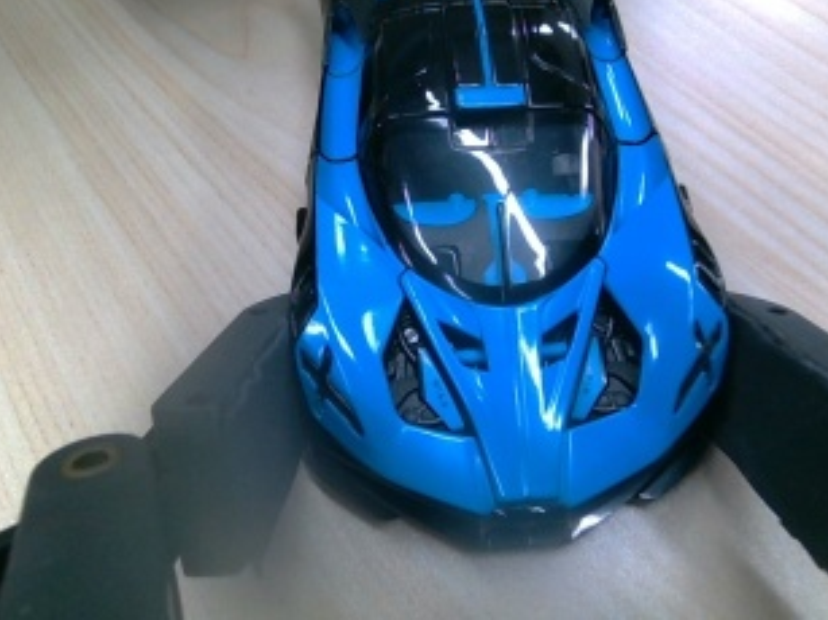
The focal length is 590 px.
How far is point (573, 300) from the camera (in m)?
0.09
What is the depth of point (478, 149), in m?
0.08
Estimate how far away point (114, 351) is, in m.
0.11
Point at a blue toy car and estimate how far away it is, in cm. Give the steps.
Pixel: (511, 324)
Opposite edges: (300, 260), (713, 260)
Apparent size = 713 - 300 = 413 px
True size ≈ 5.8 cm
Distance from the camera = focal length · true size / apparent size = 590 · 5.8 / 413 = 8.3 cm
